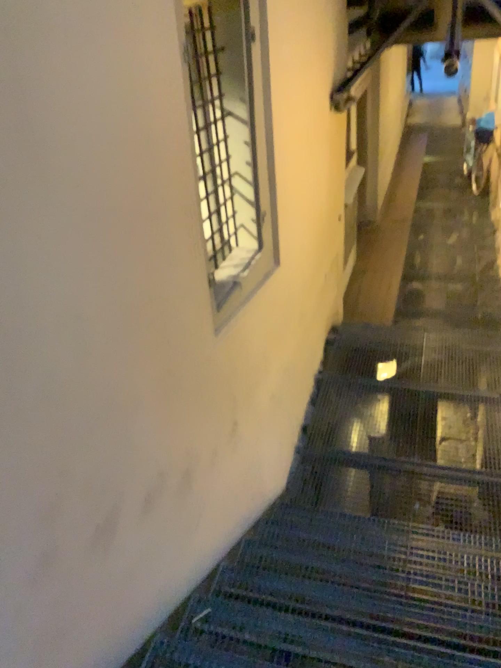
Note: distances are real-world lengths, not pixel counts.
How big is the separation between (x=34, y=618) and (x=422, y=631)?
56.4 inches

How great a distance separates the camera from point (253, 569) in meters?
2.68

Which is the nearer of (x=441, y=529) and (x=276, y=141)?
(x=441, y=529)

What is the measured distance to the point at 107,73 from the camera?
5.32ft

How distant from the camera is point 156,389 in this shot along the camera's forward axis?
2.14 meters

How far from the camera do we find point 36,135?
4.44 ft

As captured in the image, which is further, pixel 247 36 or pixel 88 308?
pixel 247 36

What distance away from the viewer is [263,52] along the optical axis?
3.09 metres

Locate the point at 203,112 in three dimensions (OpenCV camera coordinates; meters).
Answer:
(-0.25, -1.17, 3.02)

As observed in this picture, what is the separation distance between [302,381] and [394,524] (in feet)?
5.13

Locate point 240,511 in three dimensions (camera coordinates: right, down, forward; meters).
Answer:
(-0.05, 1.09, 3.26)

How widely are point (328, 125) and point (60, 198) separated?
354 centimetres

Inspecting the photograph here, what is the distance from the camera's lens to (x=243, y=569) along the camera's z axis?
2.67 metres

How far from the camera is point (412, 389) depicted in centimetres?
466

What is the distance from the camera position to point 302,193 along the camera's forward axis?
415 centimetres

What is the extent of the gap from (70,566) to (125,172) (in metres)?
1.23

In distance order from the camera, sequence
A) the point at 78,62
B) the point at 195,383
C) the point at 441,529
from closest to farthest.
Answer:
the point at 78,62
the point at 195,383
the point at 441,529

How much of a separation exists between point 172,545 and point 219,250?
1.67 m

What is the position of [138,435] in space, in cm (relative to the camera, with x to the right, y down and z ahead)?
(-41, 40, 203)

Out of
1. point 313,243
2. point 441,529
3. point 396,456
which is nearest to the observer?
point 441,529

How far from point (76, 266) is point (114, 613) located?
1243 millimetres

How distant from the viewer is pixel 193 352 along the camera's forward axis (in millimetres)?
2500

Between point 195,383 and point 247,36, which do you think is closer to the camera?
point 195,383
